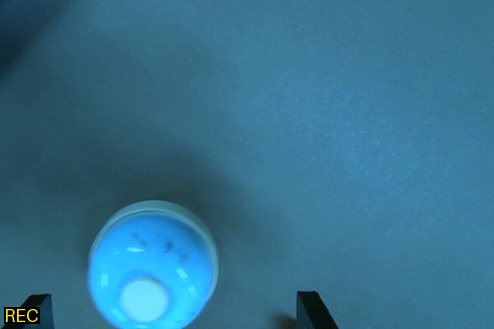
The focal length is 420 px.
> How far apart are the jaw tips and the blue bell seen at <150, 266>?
2.2 centimeters.
